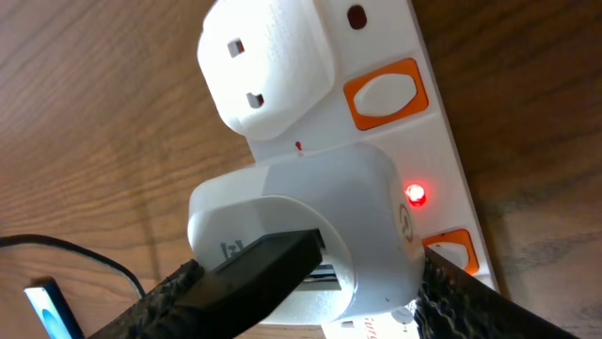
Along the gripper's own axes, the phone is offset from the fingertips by 27 cm to the left, 18 cm down and 16 cm forward.
